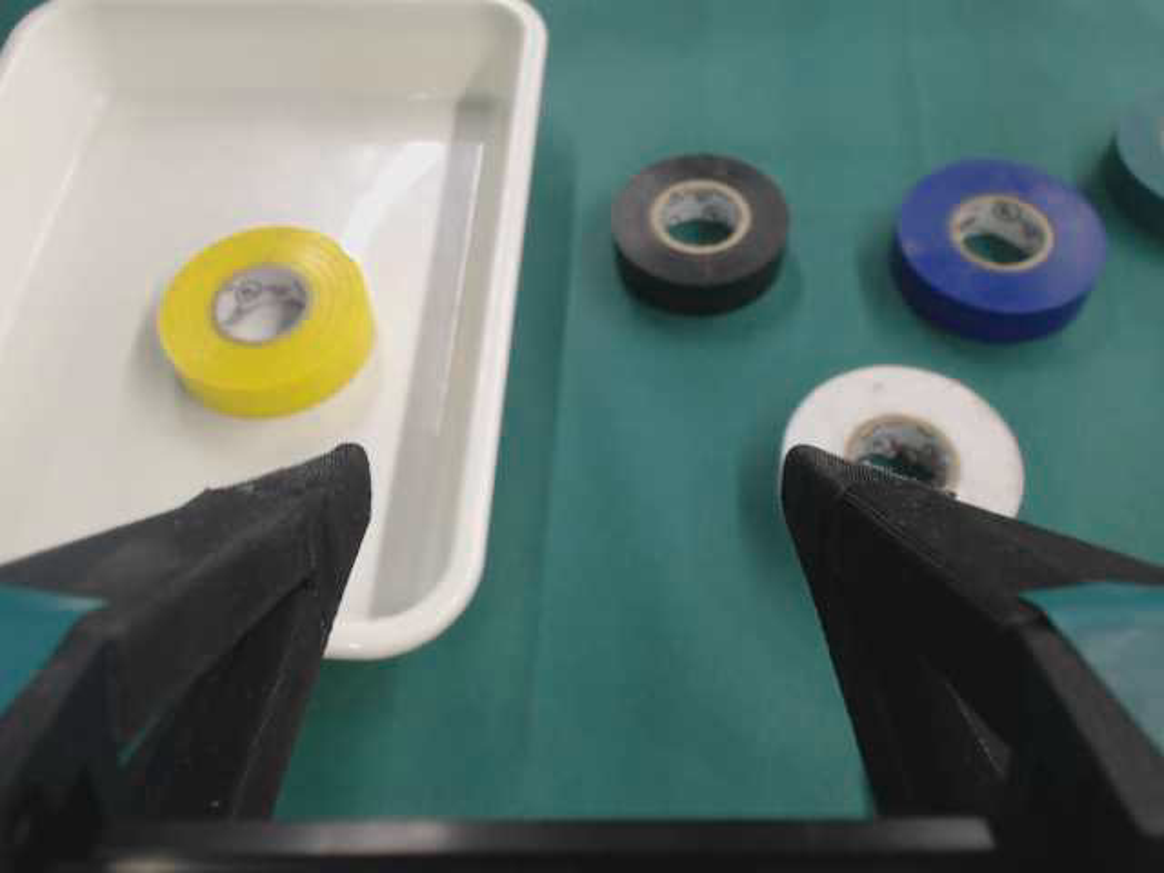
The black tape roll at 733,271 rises 18 mm from the table.
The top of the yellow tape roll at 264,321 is 25 mm above the table.
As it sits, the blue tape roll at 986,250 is 19 mm tall.
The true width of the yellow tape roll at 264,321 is 73 mm.
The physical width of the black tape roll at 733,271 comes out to 65 mm.
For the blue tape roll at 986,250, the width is 73 mm.
